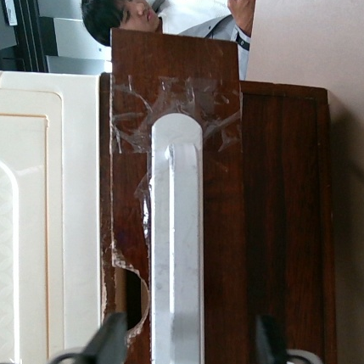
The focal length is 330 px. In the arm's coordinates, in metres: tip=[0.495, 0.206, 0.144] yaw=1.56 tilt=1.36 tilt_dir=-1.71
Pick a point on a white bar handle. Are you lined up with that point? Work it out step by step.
White bar handle: pixel (177, 268)
Spot straight below the gripper: (186, 310)
Gap right in the image ≈ -0.002 m
Gap up in the image ≈ 0.021 m
Image right, in the arm's axes = (cos(yaw), sin(yaw)) = (cos(1.56), sin(1.56)) = (0.011, 1.000)
Image up, in the arm's axes = (-sin(yaw), cos(yaw)) = (-1.000, 0.011)
Move = gap right × image right + gap up × image up = -0.002 × (0.011, 1.000) + 0.021 × (-1.000, 0.011) = (-0.021, -0.002) m
Target = tip + move = (0.495, 0.206) + (-0.021, -0.002) = (0.474, 0.204) m
Length of the move = √((-0.021)² + (-0.002)²) = 0.021 m
Lined up (within 0.02 m)? 0.021 ≥ 0.02, so no
